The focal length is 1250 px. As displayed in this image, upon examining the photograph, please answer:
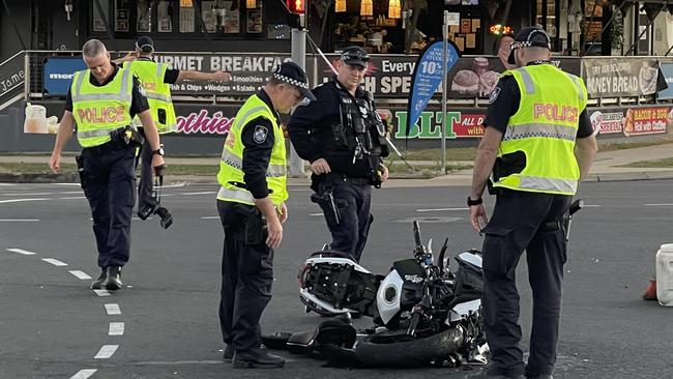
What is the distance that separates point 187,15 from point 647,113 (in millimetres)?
11404

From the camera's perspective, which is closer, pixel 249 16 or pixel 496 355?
pixel 496 355

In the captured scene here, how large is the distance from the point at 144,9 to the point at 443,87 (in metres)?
11.0

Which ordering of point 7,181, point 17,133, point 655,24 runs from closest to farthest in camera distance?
point 7,181 < point 17,133 < point 655,24

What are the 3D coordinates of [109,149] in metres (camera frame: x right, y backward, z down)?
(-1.90, -10.39, -0.33)

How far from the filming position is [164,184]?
68.5ft

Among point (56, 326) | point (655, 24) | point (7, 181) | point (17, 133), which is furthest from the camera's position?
point (655, 24)

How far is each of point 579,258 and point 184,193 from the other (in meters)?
8.64

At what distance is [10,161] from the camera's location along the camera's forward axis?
24.1m

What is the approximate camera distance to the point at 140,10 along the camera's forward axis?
1217 inches

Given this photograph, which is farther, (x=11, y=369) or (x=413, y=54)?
(x=413, y=54)

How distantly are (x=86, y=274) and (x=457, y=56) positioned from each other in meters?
12.7

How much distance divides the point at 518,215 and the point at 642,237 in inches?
269

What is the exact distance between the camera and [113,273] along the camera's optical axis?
1038cm

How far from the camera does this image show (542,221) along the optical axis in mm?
7066

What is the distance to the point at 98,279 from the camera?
10719 mm

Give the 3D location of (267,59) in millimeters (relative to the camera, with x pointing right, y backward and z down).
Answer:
(-1432, -25922, -2703)

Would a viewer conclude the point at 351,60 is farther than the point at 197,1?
No

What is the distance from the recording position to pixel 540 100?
6.96 m

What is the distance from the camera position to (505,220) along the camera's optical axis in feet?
23.1

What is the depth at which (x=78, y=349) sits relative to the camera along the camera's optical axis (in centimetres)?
820

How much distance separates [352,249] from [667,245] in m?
2.45

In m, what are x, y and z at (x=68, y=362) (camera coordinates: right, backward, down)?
(-1.68, -7.81, 1.09)
